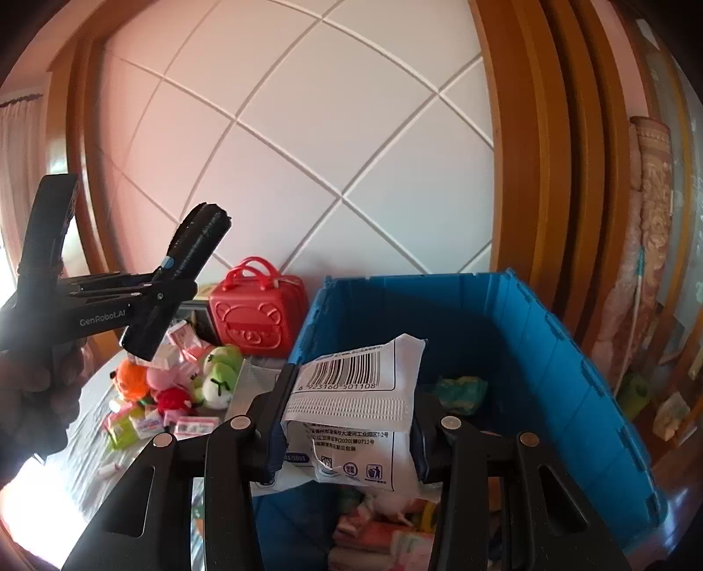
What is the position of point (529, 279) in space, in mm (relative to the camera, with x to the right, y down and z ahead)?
(504, -55, 629)

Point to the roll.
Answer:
[654,175]

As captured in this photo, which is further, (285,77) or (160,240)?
(160,240)

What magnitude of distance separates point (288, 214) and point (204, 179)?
12.01 inches

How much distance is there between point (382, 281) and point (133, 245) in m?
0.99

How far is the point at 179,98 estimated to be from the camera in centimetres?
55.8

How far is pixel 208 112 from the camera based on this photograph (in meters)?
0.59

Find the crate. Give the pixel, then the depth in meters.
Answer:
[549, 351], 0.315 meters

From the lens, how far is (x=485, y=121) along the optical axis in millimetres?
538

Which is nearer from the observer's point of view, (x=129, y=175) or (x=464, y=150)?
(x=464, y=150)

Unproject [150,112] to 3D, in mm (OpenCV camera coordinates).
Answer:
(-672, -640, 575)

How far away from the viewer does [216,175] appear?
68.4 cm

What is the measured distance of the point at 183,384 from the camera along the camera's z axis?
1.872 feet

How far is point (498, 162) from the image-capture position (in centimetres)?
52.4

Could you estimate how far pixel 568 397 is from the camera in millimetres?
251

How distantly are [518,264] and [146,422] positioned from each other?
103.2 cm

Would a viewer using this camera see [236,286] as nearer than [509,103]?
No

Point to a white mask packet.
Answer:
(356,386)

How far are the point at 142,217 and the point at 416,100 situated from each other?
3.226 feet

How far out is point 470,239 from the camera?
0.70 metres
